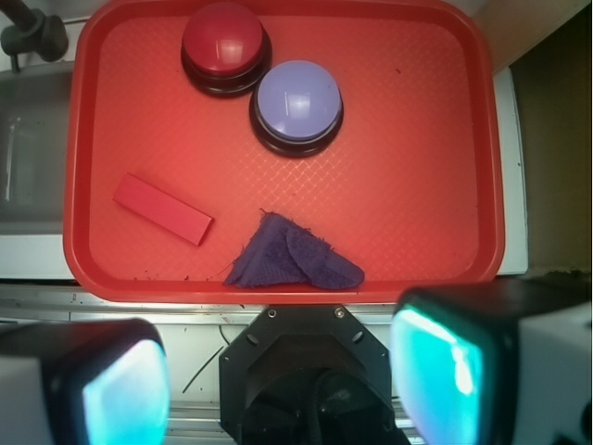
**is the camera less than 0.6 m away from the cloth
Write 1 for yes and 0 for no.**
1

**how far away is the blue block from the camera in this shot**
I can't find the blue block in this picture.

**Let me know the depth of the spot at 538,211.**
That's 0.279 m.

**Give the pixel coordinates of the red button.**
224,44

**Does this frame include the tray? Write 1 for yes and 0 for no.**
1

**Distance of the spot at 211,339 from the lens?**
Estimated at 0.278 m.

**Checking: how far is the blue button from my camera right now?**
Roughly 0.256 m.

